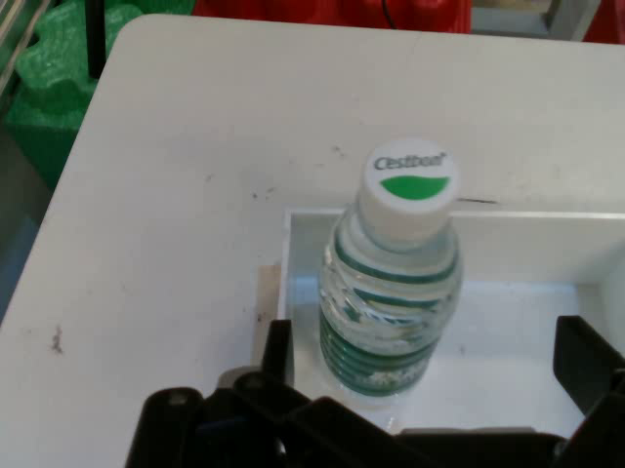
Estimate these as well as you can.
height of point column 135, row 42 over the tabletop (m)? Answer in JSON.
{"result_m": 0.000}
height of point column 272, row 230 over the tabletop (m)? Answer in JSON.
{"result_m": 0.000}
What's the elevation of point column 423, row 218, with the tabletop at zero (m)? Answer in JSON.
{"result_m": 0.186}
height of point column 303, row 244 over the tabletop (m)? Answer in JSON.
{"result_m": 0.049}
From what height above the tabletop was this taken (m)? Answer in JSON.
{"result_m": 0.346}
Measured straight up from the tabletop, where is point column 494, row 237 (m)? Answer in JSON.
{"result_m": 0.059}
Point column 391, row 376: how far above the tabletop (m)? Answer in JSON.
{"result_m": 0.071}
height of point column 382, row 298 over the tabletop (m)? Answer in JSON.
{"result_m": 0.138}
